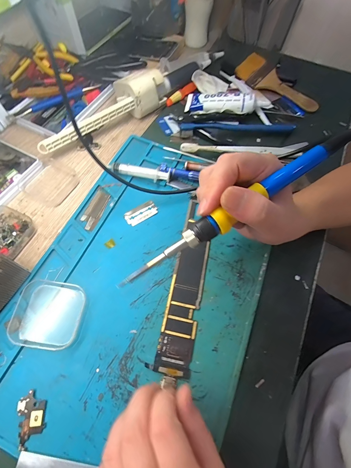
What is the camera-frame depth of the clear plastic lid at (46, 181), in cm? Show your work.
Edge pixels: (64, 164), (36, 202)
Actual size across the view ≈ 6.6 cm
Apparent size = √((64 − 36)² + (202 − 164)²) = 47 px
Focal length ≈ 220 px
Depth = focal length × actual size ÷ apparent size = 220 × 6.6 ÷ 47 = 30.9 cm
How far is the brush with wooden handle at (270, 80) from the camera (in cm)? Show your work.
Edge pixels: (243, 60), (313, 112)
Actual size across the view ≈ 16.0 cm
Apparent size = √((313 − 243)² + (112 − 60)²) = 87 px
Depth = focal length × actual size ÷ apparent size = 220 × 16.0 ÷ 87 = 40.5 cm
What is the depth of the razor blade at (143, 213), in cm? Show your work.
Edge pixels: (126, 221), (155, 205)
Actual size across the view ≈ 4.4 cm
Apparent size = √((155 − 126)² + (221 − 205)²) = 33 px
Depth = focal length × actual size ÷ apparent size = 220 × 4.4 ÷ 33 = 29.3 cm
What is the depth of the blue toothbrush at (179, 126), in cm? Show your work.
Edge pixels: (159, 125), (294, 125)
Actual size across the view ≈ 22.1 cm
Apparent size = 294 − 159 = 135 px
Depth = focal length × actual size ÷ apparent size = 220 × 22.1 ÷ 135 = 36.0 cm
